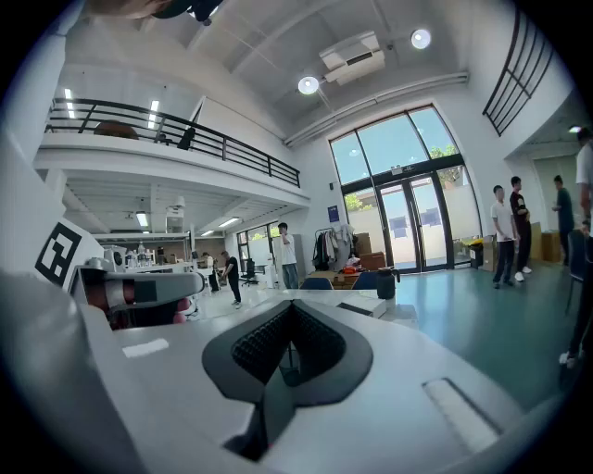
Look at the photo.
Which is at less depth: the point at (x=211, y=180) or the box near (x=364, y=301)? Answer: the box near (x=364, y=301)
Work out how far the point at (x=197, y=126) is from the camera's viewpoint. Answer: 6 ft
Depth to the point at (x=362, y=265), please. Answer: 10 ft
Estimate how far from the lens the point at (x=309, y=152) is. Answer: 14 ft
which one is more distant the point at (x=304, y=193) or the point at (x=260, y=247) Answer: the point at (x=260, y=247)
